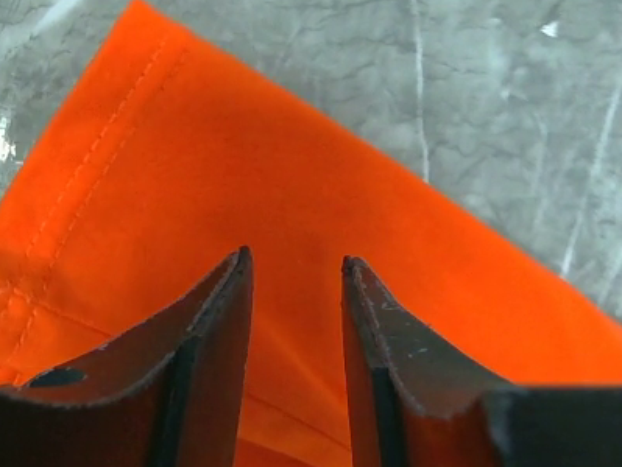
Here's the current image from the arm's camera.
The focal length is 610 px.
Input: Depth to the surface at <35, 344>, please. (Unit: cm) Format: JSON
Output: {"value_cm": 14.5}
Input: Is the surface at <172, 274> at a shallower depth than the surface at <510, 106>? Format: JSON
Output: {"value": true}
Input: i need the depth for the surface at <611, 459>
(Unit: cm) Format: JSON
Output: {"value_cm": 3.2}
Input: What distance is the surface at <292, 206> from the camera at in cm? Format: JSON
Output: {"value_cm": 17.4}
Input: distance from camera to the surface at <69, 259> in cm? Format: JSON
Output: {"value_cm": 14.9}
Input: What's the distance to the surface at <70, 231> from the camera position in cm? Format: JSON
Output: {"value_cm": 14.9}
Input: How far is the surface at <172, 274> from the surface at <292, 206> in cm? Format: JSON
Output: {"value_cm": 3.8}
